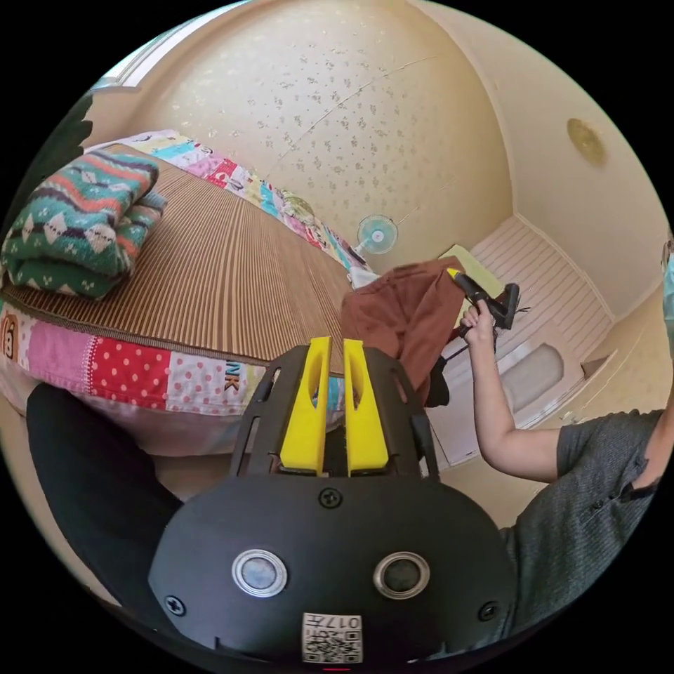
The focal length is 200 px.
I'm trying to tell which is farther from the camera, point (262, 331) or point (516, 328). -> point (516, 328)
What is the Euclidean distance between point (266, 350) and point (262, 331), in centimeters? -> 5.2
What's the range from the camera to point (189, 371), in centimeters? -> 25.7
